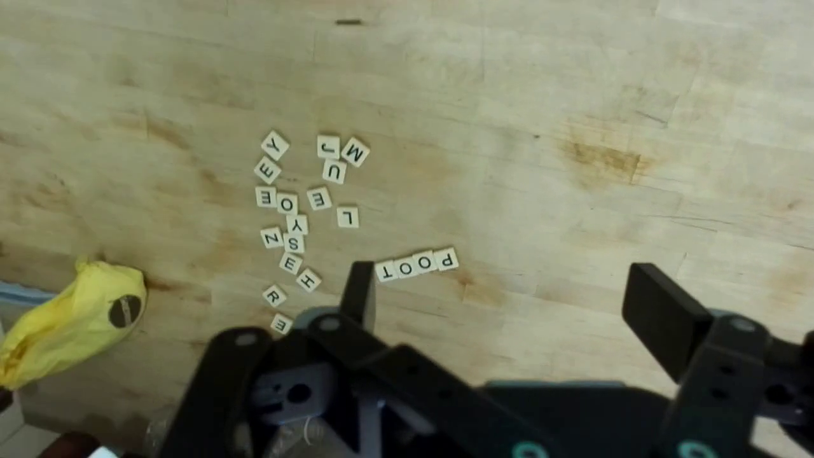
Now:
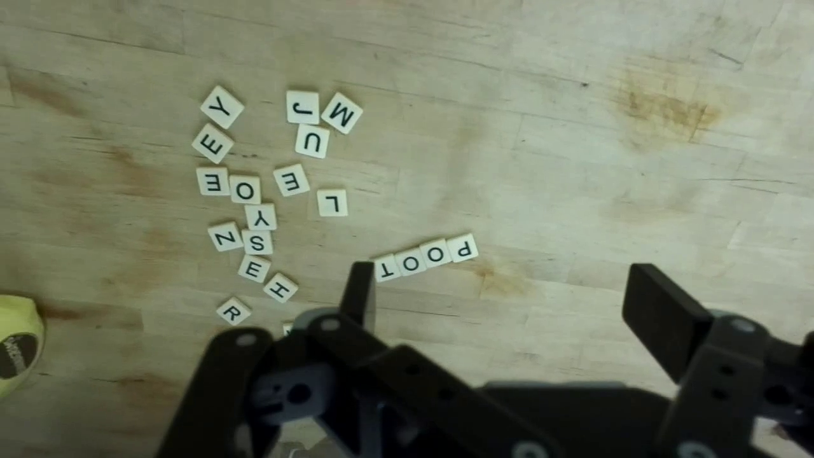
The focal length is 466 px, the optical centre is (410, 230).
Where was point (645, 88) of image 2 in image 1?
[586, 140]
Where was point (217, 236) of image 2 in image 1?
[266, 237]
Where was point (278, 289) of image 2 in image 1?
[307, 280]
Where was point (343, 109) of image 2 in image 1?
[356, 149]
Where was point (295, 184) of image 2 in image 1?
[321, 201]
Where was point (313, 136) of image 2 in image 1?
[334, 167]
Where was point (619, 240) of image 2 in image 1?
[577, 263]
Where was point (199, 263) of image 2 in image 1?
[253, 256]
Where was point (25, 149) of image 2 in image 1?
[150, 168]
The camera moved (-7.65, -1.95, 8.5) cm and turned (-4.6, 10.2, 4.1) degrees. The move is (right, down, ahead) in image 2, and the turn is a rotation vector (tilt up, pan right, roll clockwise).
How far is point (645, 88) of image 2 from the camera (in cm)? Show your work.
Same point in image 1: (586, 140)
Lens distortion: small
With the camera's turn undone = (586, 140) rotated by (4.6, -10.2, -4.1) degrees = (491, 97)
Shift in x = 491 - 645 = -154 px
Pixels from centre = 491 - 410 = 81 px
Depth = (focal length * move right - pixels from centre * move ahead) / shift = (466 * (-7.65) - 81 * 8.5) / (-154) = (-3564.9 - 688.5) / (-154) = -4253.4 / (-154) = 27.6 cm
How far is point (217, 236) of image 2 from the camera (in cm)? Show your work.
Same point in image 1: (266, 237)
Lens distortion: small
With the camera's turn undone = (266, 237) rotated by (4.6, -10.2, -4.1) degrees = (168, 213)
Shift in x = 168 - 217 = -49 px
Pixels from centre = 168 - 410 = -242 px
Depth = (focal length * move right - pixels from centre * move ahead) / shift = (466 * (-7.65) - (-242) * 8.5) / (-49) = (-3564.9 - (-2057)) / (-49) = -1507.9 / (-49) = 30.8 cm
